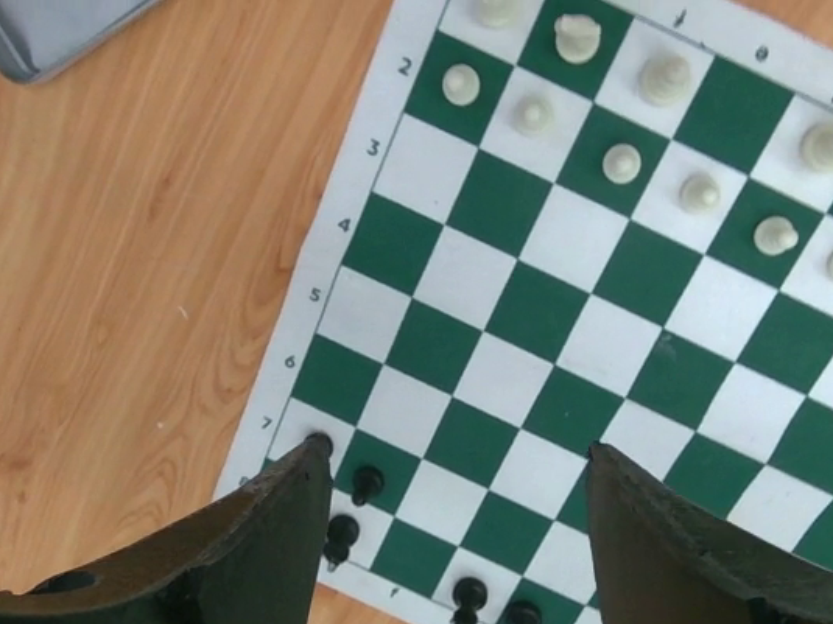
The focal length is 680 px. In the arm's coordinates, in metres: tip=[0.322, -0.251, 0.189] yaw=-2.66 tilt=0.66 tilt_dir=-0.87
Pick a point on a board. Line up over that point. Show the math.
Board: at (531, 316)
Going straight down, the gripper lands at: (517, 324)
Gap right in the image ≈ 0.007 m
Gap up in the image ≈ 0.004 m
Image right, in the arm's axes = (cos(yaw), sin(yaw)) = (cos(-2.66), sin(-2.66)) = (-0.886, -0.463)
Image up, in the arm's axes = (-sin(yaw), cos(yaw)) = (0.463, -0.886)
Move = gap right * image right + gap up * image up = 0.007 * (-0.886, -0.463) + 0.004 * (0.463, -0.886) = (-0.004, -0.007) m
Target = tip + move = (0.322, -0.251) + (-0.004, -0.007) = (0.318, -0.258) m
Length of the move = sqrt((-0.004)^2 + (-0.007)^2) = 0.008 m
Lined up before the move (within 0.02 m)? 0.008 < 0.02, so yes
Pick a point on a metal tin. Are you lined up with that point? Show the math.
Metal tin: at (41, 31)
Going straight down, the gripper lands at: (517, 324)
Gap right in the image ≈ -0.223 m
Gap up in the image ≈ 0.129 m
Image right, in the arm's axes = (cos(yaw), sin(yaw)) = (cos(-2.66), sin(-2.66)) = (-0.886, -0.463)
Image up, in the arm's axes = (-sin(yaw), cos(yaw)) = (0.463, -0.886)
Move = gap right * image right + gap up * image up = -0.223 * (-0.886, -0.463) + 0.129 * (0.463, -0.886) = (0.257, -0.011) m
Target = tip + move = (0.322, -0.251) + (0.257, -0.011) = (0.579, -0.262) m
Length of the move = sqrt(0.257^2 + (-0.011)^2) = 0.257 m
Lined up (within 0.02 m)? 0.257 >= 0.02, so no
